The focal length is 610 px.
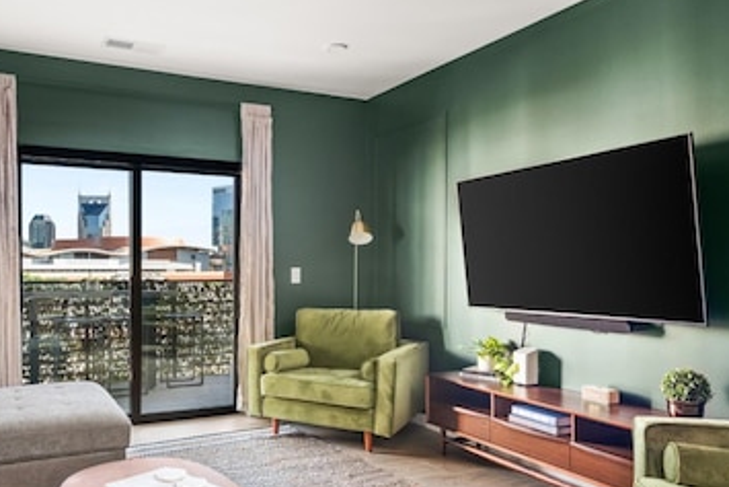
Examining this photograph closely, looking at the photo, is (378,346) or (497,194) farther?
(378,346)

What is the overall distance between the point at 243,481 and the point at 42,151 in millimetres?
2601

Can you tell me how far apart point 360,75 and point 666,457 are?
10.9ft

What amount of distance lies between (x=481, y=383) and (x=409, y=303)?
1.30 metres

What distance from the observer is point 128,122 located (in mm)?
4259

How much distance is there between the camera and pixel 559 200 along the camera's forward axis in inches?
133

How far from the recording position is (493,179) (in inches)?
147

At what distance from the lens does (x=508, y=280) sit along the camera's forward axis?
369 cm

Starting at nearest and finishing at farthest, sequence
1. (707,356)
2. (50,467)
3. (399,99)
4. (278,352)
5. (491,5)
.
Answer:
(50,467) < (707,356) < (491,5) < (278,352) < (399,99)

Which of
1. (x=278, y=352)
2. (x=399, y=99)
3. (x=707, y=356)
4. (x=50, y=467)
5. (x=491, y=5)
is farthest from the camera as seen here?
(x=399, y=99)

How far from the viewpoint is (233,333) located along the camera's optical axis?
15.7 ft

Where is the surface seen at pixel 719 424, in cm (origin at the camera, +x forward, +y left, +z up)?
(239, -124, -65)

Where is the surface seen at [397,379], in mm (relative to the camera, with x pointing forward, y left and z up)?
(3835, -183, -839)

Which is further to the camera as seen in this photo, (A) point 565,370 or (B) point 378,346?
(B) point 378,346

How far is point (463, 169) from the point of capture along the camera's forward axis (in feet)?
14.4

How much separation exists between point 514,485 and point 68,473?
2291 millimetres

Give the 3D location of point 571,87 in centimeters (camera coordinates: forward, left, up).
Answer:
(367, -112, 86)

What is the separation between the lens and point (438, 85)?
182 inches

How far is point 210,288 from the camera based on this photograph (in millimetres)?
4730

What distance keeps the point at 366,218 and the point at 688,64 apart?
8.96 feet

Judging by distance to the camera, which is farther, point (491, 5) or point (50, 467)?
point (491, 5)

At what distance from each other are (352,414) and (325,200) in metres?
1.95

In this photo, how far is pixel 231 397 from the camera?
4751 mm
